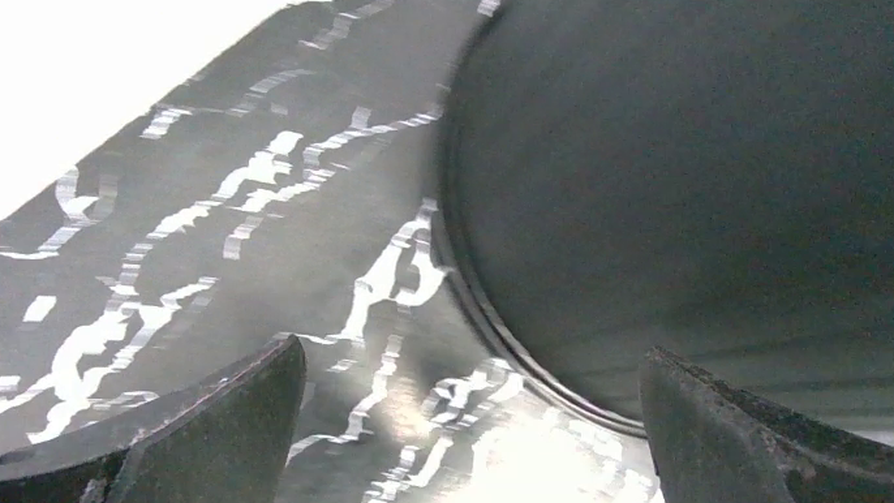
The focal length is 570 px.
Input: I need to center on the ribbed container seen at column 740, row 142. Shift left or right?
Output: Right.
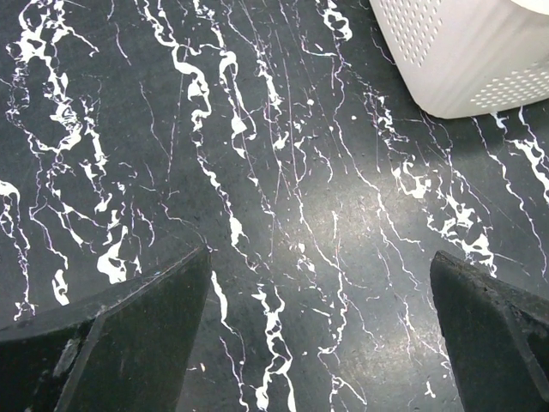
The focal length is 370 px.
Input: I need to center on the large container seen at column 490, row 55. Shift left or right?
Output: Right.
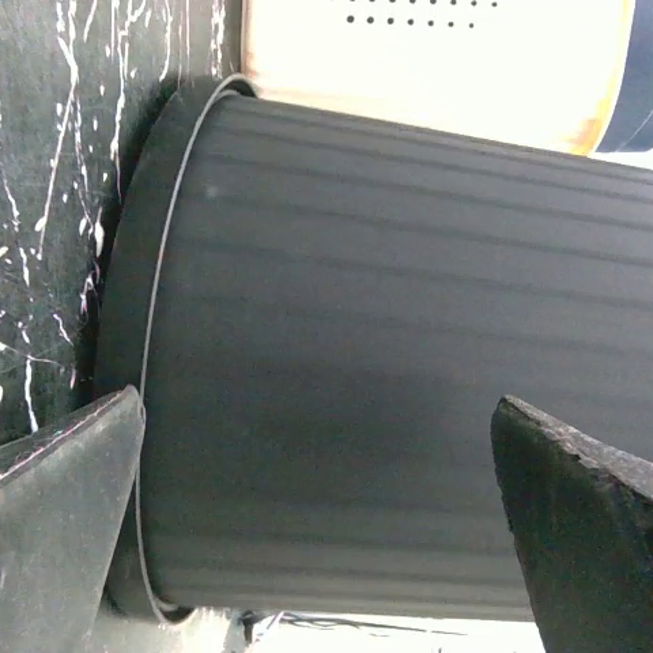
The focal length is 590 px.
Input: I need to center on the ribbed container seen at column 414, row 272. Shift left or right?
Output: Right.
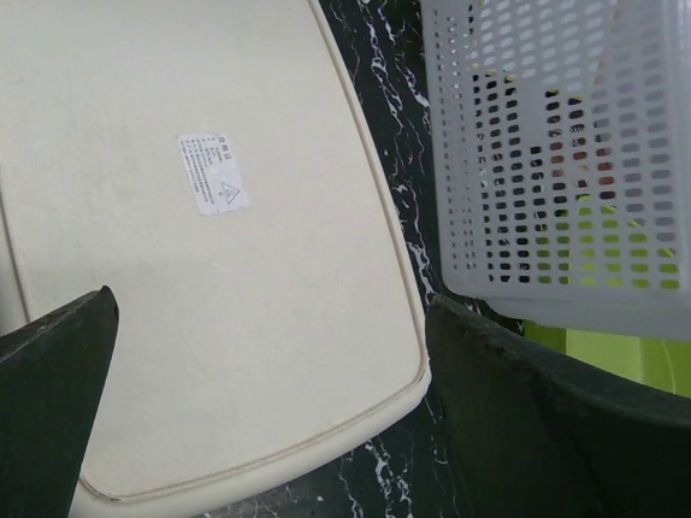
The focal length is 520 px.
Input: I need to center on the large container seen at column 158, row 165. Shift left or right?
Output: Left.
